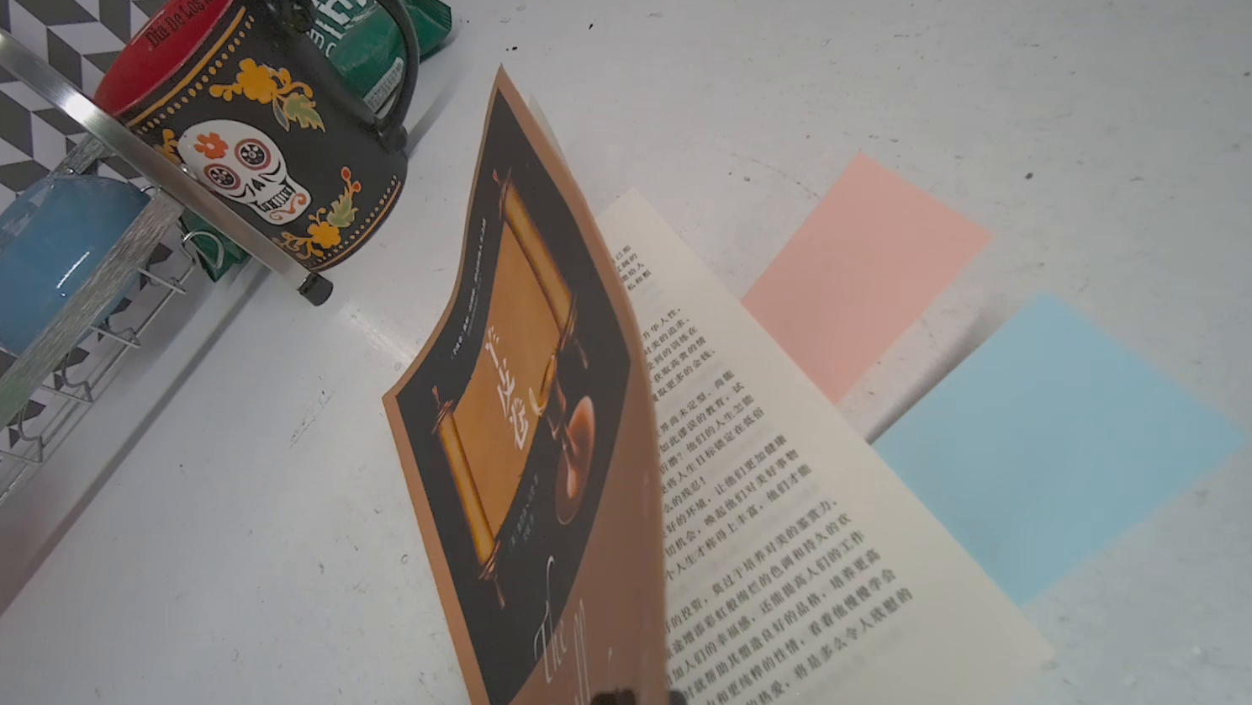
in the frame, does the pink sticky note at (863, 267) sit left or right of the blue sticky note at (1055, 442)?
Answer:
left
Moving the pink sticky note at (863, 267) toward the blue sticky note at (1055, 442): up or down, as seen in the picture?
Answer:
down
is the blue sticky note at (1055, 442) less than 5 cm across
True or false?
Answer:
False.
